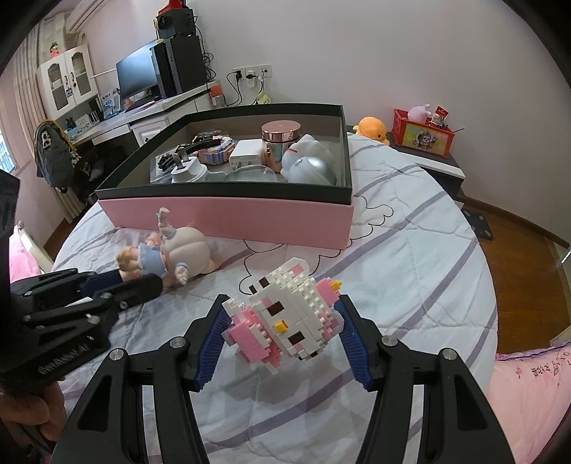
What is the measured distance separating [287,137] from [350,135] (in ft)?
0.551

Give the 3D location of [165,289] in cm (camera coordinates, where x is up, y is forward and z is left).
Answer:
(-3.8, 16.4, 9.7)

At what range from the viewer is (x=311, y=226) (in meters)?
0.159

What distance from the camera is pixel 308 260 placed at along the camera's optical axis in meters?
0.171

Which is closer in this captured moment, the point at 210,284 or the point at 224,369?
the point at 224,369

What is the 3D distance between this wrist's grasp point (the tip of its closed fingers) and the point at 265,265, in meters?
0.050

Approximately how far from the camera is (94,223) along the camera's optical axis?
23.4cm

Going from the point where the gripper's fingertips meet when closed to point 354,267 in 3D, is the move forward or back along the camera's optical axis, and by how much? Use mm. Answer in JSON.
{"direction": "forward", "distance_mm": 33}

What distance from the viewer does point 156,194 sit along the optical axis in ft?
0.559

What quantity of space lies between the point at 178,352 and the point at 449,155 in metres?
1.407

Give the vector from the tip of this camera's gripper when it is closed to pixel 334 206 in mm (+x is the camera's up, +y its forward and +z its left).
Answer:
(62, 13, -35)

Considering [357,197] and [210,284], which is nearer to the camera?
[210,284]

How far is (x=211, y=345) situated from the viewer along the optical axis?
8.2 cm

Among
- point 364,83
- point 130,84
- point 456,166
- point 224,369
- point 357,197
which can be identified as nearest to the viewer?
point 224,369

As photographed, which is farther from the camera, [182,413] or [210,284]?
[210,284]

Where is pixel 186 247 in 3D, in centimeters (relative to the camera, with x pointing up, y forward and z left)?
(-0.2, 14.9, 6.8)

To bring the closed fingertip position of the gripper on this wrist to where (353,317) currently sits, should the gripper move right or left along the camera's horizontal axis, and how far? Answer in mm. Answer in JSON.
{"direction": "right", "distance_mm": 32}

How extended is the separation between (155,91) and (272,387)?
185.1 centimetres

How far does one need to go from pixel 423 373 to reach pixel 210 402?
11.9 cm

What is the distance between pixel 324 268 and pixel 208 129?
32.9 cm

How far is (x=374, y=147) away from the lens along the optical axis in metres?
0.286

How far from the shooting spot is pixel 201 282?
16.7 centimetres

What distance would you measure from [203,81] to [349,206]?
1435 millimetres

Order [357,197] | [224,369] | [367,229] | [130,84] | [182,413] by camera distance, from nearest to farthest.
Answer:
[182,413], [224,369], [367,229], [357,197], [130,84]

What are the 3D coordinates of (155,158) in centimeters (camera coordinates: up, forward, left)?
(12.2, 25.9, 17.8)

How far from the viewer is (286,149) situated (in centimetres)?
22.5

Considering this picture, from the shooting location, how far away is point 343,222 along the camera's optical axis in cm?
15.1
